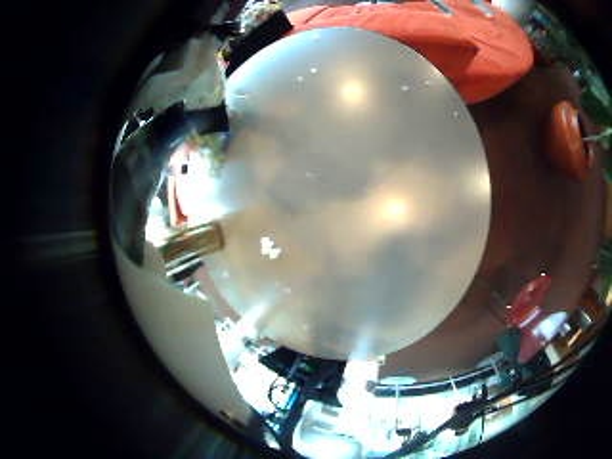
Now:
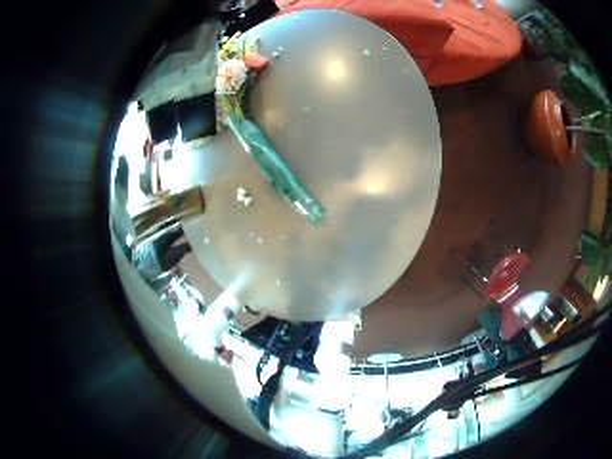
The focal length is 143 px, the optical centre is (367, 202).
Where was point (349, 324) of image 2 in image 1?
[373, 363]
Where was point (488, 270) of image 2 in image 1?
[512, 296]
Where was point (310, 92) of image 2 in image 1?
[342, 126]
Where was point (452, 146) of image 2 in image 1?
hidden
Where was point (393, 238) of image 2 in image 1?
[432, 291]
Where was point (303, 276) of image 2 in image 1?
[329, 321]
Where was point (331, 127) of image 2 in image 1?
[369, 170]
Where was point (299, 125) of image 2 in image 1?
[330, 165]
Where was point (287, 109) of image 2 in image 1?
[315, 145]
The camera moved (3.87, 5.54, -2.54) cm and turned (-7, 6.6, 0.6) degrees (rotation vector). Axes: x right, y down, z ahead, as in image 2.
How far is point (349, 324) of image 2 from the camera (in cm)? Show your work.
In image 1: (373, 363)
Lens distortion: too large to triangulate
Depth ≈ 35.4 cm
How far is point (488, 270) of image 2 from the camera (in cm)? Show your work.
In image 1: (512, 296)
Lens distortion: too large to triangulate
Depth ≈ 117.3 cm
